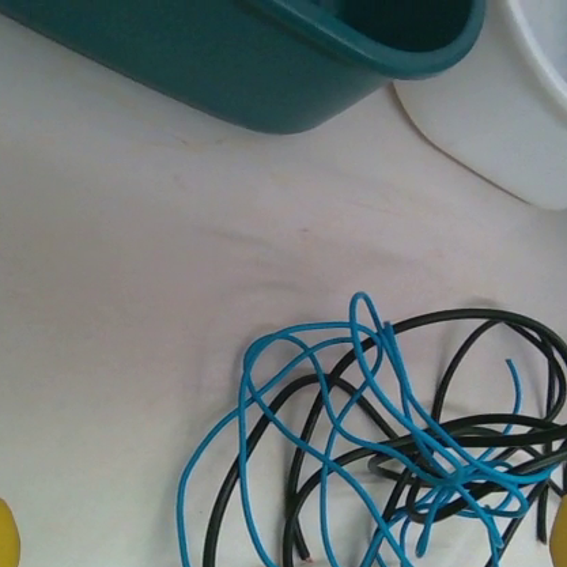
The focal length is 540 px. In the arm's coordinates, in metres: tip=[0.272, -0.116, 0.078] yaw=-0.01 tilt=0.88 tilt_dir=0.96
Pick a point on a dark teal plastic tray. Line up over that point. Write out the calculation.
Dark teal plastic tray: pixel (275, 67)
Where the gripper would land: (151, 501)
Offset right in the picture ≈ 0.011 m
Offset up in the picture ≈ 0.110 m
Picture right, in the arm's axes = (cos(yaw), sin(yaw)) = (cos(-0.01), sin(-0.01)) = (1.000, -0.010)
Picture up, in the arm's axes = (-sin(yaw), cos(yaw)) = (0.010, 1.000)
Move = offset right * picture right + offset up * picture up = 0.011 * (1.000, -0.010) + 0.110 * (0.010, 1.000) = (0.012, 0.110) m
Goal = tip + move = (0.272, -0.116) + (0.012, 0.110) = (0.284, -0.006) m
Distance to move = sqrt(0.012^2 + 0.110^2) = 0.111 m
Lined up before the move (within 0.02 m)? 0.111 >= 0.02, so no
